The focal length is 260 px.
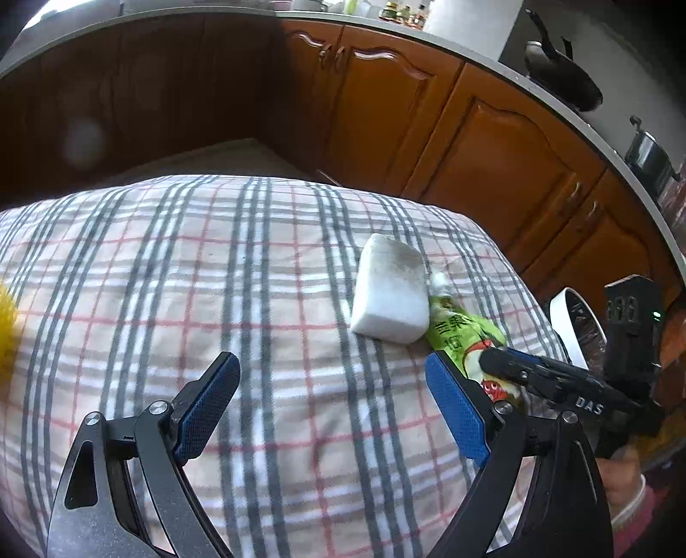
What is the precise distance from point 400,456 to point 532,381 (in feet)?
0.338

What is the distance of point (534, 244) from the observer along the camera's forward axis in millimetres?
568

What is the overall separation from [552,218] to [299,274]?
697mm

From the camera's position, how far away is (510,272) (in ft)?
0.919

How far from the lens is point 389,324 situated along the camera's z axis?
16.9 centimetres

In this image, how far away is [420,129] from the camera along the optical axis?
26.03 inches

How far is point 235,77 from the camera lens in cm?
89.5

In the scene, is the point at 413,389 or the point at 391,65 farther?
the point at 391,65

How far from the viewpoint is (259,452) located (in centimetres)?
12.0

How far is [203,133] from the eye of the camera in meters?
1.038

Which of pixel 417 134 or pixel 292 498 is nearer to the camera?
pixel 292 498

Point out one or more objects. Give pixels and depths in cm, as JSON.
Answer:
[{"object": "checked cloth", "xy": [172, 266], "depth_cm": 17.4}, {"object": "white block", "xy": [390, 292], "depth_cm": 17.5}, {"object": "green wrapper", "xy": [465, 339], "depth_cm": 17.6}]

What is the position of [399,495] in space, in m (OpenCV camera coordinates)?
(0.043, 0.131, 0.118)

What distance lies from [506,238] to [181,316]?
783mm

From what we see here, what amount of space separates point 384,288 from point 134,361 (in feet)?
0.563

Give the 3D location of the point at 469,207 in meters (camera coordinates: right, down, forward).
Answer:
(0.409, -0.219, 0.678)

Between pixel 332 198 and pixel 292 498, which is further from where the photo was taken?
pixel 332 198

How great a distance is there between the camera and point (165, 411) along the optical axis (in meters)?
0.065
